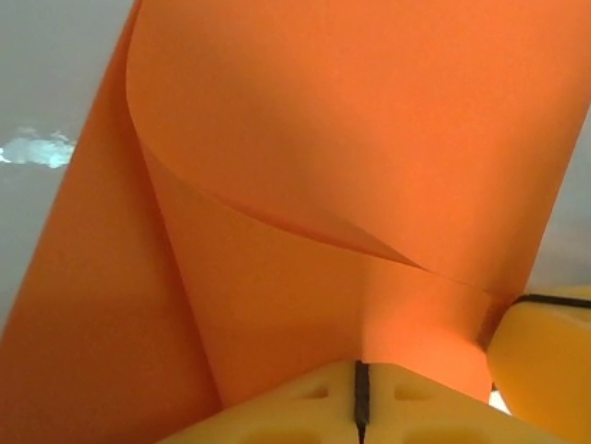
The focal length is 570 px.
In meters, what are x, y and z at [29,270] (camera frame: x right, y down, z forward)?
(-0.029, 0.005, 0.065)

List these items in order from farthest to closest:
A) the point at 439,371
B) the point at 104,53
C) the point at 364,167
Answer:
the point at 439,371
the point at 364,167
the point at 104,53

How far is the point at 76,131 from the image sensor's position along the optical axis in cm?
6.5

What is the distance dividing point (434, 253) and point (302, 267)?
2.9 cm

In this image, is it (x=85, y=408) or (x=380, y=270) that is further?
(x=380, y=270)

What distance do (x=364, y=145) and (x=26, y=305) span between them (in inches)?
1.96

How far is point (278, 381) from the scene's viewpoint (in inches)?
3.45

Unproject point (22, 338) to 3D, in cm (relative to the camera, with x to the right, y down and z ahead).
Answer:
(-3.0, 1.3, 6.7)

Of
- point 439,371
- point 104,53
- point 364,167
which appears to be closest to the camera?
point 104,53

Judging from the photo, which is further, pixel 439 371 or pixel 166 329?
pixel 439 371

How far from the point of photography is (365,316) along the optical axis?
0.312 feet

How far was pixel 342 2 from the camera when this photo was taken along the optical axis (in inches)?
3.10

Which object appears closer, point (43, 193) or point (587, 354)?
point (43, 193)

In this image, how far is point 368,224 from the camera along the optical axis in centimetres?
9.1

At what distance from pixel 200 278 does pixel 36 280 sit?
1.9 centimetres

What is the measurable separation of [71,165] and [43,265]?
11 millimetres

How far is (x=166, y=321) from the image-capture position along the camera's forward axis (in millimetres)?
75

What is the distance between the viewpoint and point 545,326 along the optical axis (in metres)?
0.100

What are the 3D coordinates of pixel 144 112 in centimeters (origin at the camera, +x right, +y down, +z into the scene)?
(-1.7, -1.3, 6.8)

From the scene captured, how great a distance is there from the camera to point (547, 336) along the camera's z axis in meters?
0.099

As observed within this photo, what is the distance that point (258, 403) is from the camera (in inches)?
3.11

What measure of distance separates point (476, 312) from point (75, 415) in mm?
74
